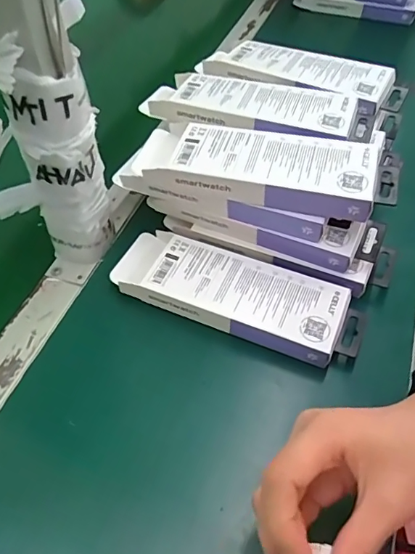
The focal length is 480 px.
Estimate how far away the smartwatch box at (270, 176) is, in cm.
41.4
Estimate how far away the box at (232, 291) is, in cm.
42.5
